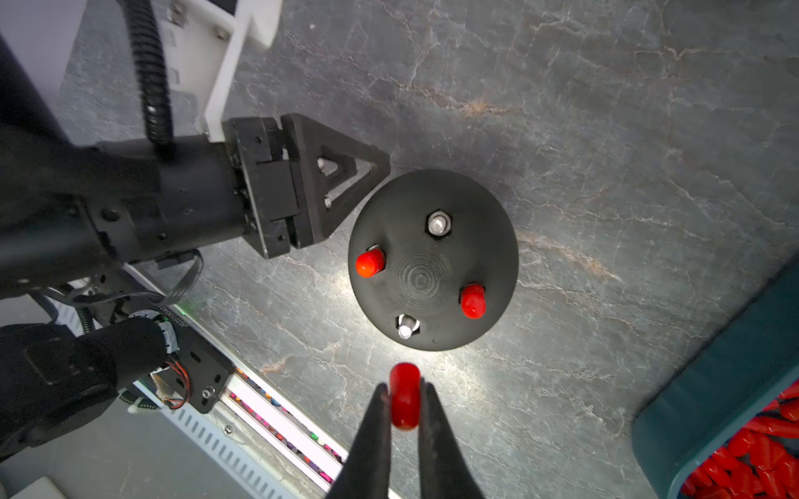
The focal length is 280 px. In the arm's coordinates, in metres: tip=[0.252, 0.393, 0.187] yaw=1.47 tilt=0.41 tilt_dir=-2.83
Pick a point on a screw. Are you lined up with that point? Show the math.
Screw: at (439, 222)
Going straight down, the gripper lands at: (403, 402)
Gap right in the picture ≈ 0.009 m
Gap up in the picture ≈ 0.056 m
Picture right, in the arm's axes = (cos(yaw), sin(yaw)) = (cos(1.47), sin(1.47)) = (0.101, 0.995)
Picture up, in the arm's axes = (-sin(yaw), cos(yaw)) = (-0.995, 0.101)
Move = gap right * picture right + gap up * picture up = 0.009 * (0.101, 0.995) + 0.056 * (-0.995, 0.101) = (-0.055, 0.015) m
Goal = tip + move = (0.252, 0.393) + (-0.055, 0.015) = (0.197, 0.408) m
Length of the move = sqrt((-0.055)^2 + 0.015^2) = 0.057 m
Lined up (within 0.02 m)? 0.057 >= 0.02, so no
